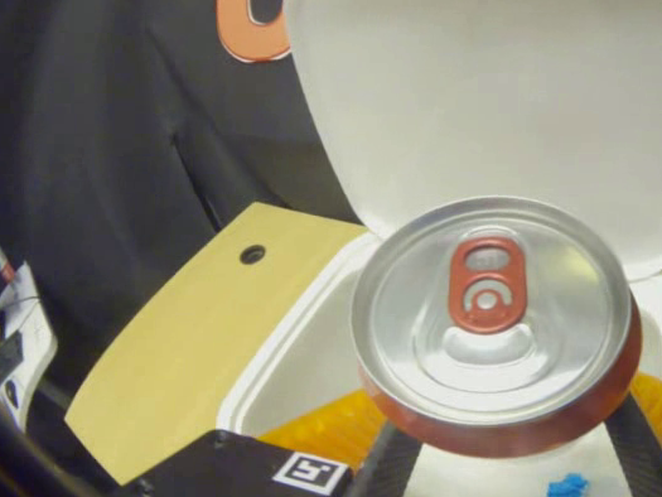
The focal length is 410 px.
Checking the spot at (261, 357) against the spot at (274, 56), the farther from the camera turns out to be the spot at (274, 56).
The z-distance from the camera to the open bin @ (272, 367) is 20.3cm.
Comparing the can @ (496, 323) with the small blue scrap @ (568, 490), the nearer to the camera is the can.
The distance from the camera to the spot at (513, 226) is 10.3cm.
